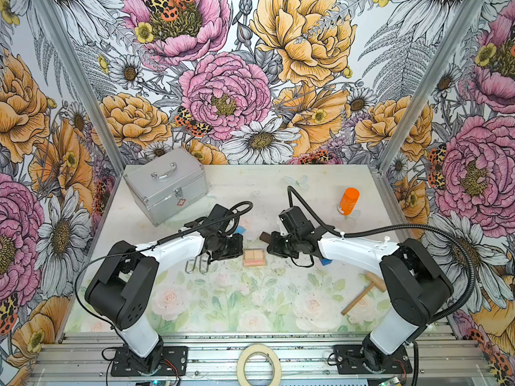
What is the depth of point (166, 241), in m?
0.57
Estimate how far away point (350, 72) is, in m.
0.95
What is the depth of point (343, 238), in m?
0.61
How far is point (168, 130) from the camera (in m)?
1.12
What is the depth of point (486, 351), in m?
0.76
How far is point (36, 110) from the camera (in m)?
0.75
